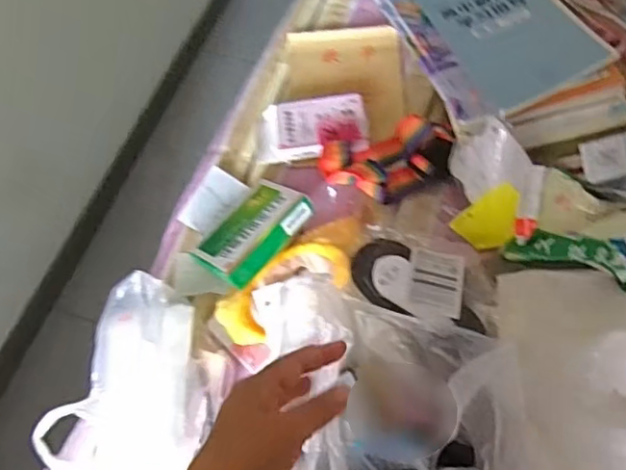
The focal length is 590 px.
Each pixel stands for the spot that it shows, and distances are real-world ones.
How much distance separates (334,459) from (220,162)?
51.1cm

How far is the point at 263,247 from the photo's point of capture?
80.5cm

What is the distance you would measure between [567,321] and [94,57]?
1395 millimetres

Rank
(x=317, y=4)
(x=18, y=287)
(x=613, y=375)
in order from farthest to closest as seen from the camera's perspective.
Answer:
(x=18, y=287) > (x=317, y=4) > (x=613, y=375)

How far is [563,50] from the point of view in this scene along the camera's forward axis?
0.714 meters

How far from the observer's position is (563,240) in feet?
2.385

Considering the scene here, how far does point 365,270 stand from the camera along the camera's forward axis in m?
0.786

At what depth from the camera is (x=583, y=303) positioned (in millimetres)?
707

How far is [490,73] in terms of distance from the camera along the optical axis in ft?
2.429

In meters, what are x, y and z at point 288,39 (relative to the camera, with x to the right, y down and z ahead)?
(-0.039, -0.333, 1.002)

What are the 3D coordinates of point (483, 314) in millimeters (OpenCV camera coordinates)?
(211, 98, 713)

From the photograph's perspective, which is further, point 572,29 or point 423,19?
point 423,19

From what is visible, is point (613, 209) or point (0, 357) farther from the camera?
point (0, 357)

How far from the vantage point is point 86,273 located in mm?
1585

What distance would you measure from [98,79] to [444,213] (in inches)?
45.64

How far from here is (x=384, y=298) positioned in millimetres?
770

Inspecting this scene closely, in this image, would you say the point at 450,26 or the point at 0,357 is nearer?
the point at 450,26

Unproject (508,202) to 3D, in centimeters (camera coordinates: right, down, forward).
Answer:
(25.7, -4.2, 74.7)

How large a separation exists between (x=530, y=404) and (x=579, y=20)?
19.38 inches

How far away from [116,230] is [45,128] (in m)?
0.303

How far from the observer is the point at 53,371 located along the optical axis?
1.537m

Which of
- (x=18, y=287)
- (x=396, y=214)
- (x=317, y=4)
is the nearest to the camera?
(x=396, y=214)

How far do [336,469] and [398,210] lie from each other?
393 millimetres
